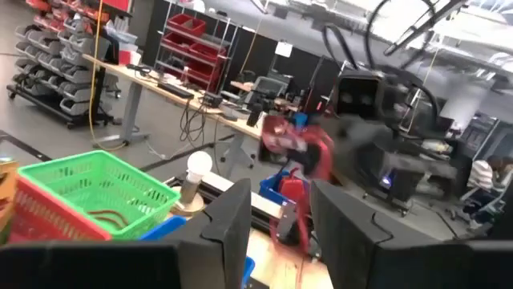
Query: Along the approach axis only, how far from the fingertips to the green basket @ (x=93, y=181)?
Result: I'd say 247 mm.
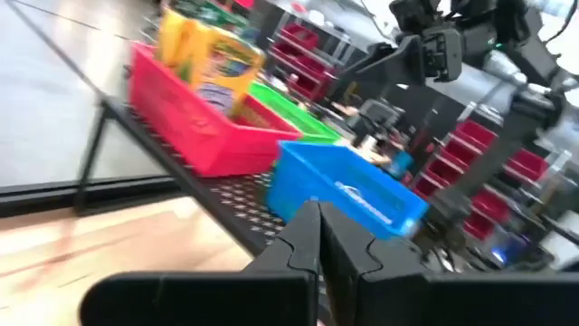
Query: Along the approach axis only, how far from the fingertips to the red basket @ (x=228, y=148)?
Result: I'd say 118 mm.
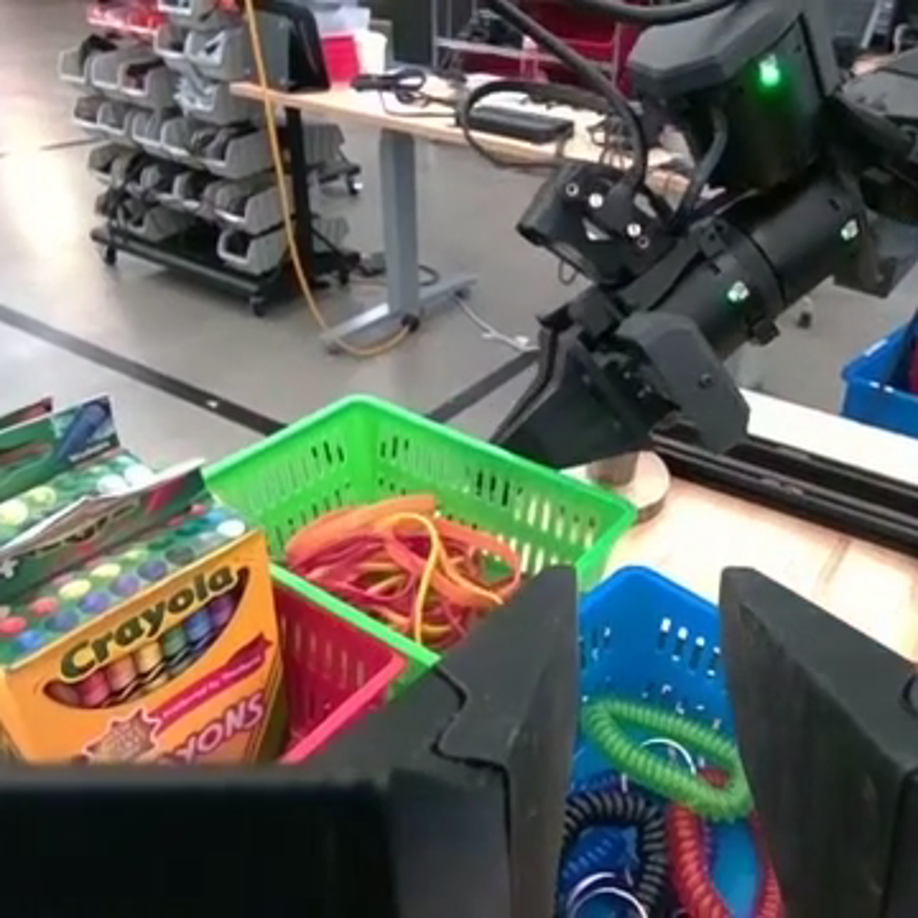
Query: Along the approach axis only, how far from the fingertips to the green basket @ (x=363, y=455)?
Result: I'd say 271 mm.
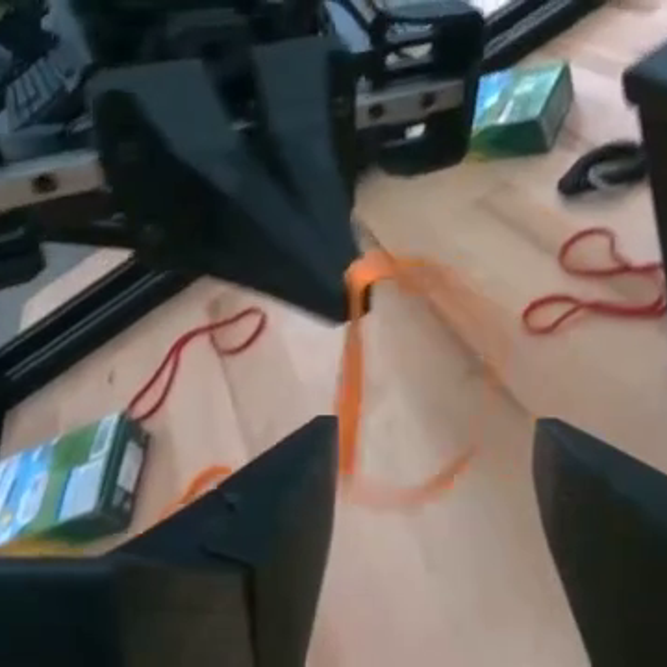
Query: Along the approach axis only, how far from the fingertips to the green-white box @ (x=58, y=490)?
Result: I'd say 202 mm.
